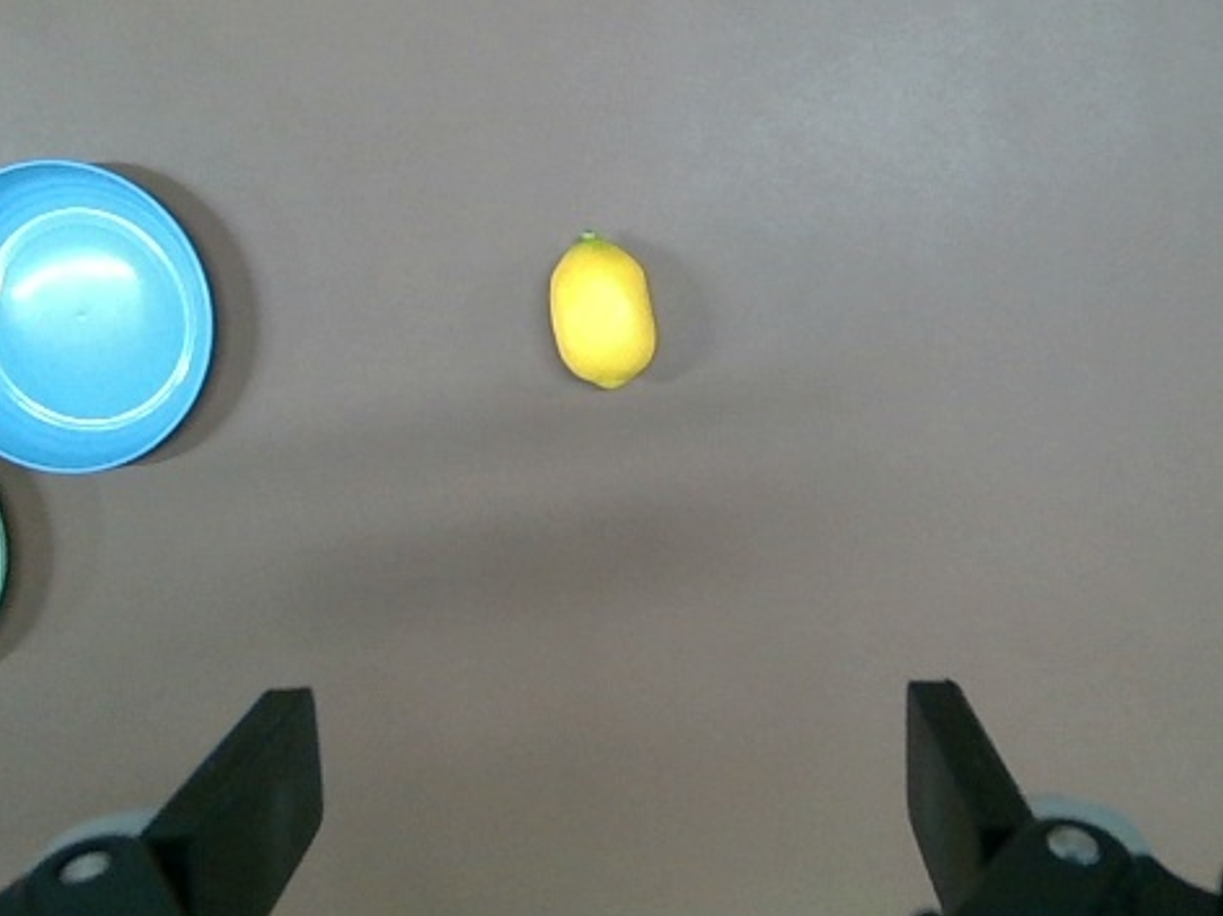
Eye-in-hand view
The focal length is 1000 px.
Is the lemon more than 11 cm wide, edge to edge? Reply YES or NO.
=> NO
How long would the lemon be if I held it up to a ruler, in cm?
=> 9.1 cm
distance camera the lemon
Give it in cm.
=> 56.8 cm
